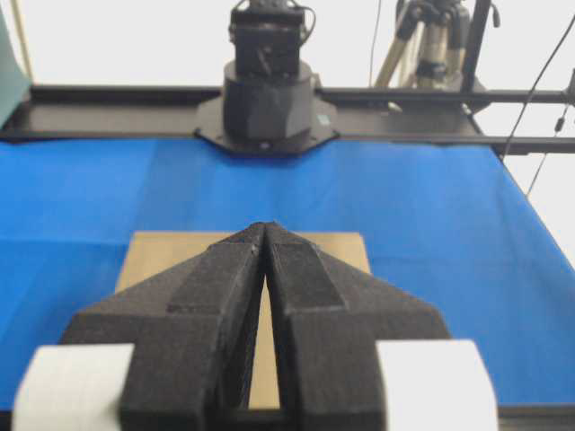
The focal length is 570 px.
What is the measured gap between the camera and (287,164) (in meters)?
0.61

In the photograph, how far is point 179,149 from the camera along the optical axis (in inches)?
25.08

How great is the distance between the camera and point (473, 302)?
417mm

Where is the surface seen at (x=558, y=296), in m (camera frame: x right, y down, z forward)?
(0.210, 0.063, 0.424)

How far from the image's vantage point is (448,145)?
0.65 metres

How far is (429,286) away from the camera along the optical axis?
431 mm

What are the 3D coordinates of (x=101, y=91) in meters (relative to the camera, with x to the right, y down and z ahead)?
(-0.232, -0.160, 0.756)

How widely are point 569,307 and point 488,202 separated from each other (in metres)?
0.15

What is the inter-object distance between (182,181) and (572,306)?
361 millimetres

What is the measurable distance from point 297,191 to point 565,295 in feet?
0.81

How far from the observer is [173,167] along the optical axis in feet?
1.96

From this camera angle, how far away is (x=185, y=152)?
63.0 cm

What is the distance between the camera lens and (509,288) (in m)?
0.43

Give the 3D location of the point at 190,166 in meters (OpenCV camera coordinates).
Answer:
(-0.091, -0.048, 0.601)

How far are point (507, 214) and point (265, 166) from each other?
0.793 ft

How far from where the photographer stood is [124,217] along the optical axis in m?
0.51

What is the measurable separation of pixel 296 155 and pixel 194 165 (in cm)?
11.0

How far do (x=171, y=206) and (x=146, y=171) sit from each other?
0.08 metres
